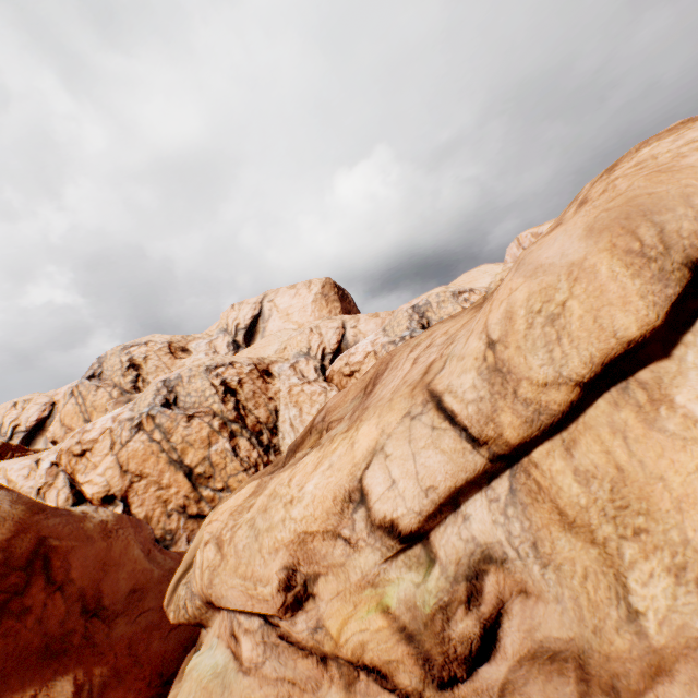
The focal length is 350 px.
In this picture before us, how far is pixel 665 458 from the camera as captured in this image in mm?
4801

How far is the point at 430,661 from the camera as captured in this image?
19.1 ft

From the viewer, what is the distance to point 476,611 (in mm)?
5656

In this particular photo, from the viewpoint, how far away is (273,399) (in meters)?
38.0

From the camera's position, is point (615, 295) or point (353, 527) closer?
point (615, 295)

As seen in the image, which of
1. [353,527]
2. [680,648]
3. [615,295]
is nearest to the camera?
[680,648]

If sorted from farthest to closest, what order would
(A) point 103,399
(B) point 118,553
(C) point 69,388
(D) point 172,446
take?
1. (C) point 69,388
2. (A) point 103,399
3. (D) point 172,446
4. (B) point 118,553

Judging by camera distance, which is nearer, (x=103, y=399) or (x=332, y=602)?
(x=332, y=602)

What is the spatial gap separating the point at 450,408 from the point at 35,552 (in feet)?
43.1

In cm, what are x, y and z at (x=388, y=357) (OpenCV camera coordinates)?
(129, 26, 1127)

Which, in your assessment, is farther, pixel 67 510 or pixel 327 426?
pixel 67 510

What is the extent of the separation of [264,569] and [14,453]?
2383 inches

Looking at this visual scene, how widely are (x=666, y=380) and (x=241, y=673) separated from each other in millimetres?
9644

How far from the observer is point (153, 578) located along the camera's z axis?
44.3ft

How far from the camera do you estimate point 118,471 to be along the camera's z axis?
30.9m

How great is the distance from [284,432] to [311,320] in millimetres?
39012

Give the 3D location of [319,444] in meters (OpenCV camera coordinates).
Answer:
(-0.74, 2.36, 8.63)

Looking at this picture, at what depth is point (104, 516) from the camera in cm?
1363

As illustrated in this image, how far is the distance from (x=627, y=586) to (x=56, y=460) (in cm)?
4678

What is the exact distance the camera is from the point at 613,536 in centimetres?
502

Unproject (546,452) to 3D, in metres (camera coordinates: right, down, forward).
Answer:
(3.29, 1.72, 5.81)

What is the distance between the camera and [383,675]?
629cm

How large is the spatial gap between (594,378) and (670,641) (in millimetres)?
3352
